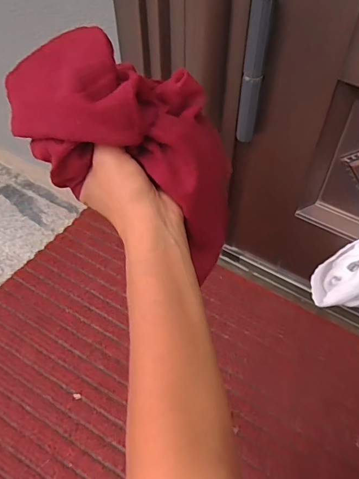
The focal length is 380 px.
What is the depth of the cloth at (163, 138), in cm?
33.5
